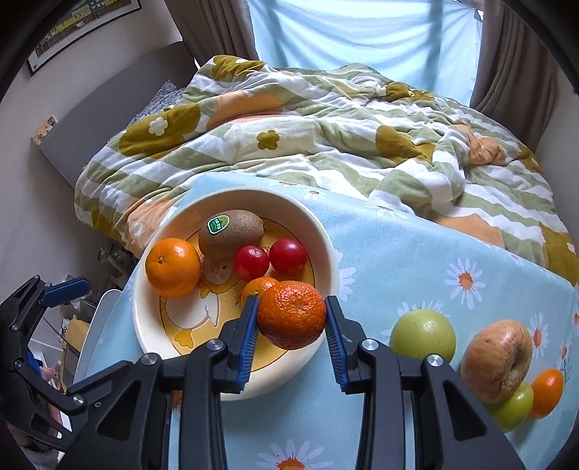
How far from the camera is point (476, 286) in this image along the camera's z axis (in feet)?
0.552

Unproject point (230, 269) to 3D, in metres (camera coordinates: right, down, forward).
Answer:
(-0.058, 0.022, 0.212)

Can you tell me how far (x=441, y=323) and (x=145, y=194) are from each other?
0.772 meters

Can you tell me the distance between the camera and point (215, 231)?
191 mm

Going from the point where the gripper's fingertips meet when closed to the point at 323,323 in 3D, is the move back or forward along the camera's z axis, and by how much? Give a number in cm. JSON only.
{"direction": "back", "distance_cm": 2.8}

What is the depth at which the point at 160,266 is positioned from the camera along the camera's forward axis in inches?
6.80

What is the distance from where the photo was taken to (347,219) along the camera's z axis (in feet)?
0.750

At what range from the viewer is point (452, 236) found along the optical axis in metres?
0.200

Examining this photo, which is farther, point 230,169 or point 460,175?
point 230,169

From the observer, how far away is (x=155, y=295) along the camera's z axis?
0.201 meters

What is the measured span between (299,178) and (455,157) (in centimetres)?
43.3

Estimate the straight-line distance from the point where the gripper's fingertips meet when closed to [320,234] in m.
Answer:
0.075

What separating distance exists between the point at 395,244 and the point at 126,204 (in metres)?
0.761

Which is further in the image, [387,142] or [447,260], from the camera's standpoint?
[387,142]

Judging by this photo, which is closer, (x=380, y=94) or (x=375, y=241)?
(x=375, y=241)

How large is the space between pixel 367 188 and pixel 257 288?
1.300ft

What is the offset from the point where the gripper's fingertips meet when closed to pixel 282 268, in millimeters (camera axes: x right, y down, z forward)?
(-7, -19, 55)

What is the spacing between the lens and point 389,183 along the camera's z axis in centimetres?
37.8

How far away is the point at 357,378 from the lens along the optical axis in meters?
0.063

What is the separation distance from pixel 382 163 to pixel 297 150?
9.06 inches

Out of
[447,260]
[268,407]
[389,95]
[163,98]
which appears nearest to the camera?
[268,407]

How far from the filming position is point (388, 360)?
0.064 m

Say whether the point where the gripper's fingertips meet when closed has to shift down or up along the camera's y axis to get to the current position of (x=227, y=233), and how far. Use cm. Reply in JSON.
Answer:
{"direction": "up", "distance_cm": 4.9}

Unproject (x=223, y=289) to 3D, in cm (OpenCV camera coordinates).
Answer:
(-6.3, 4.0, 20.3)

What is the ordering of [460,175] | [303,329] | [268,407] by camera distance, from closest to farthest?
1. [303,329]
2. [268,407]
3. [460,175]

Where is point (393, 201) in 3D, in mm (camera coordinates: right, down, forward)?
(185, -82, 361)

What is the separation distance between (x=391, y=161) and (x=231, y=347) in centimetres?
57.2
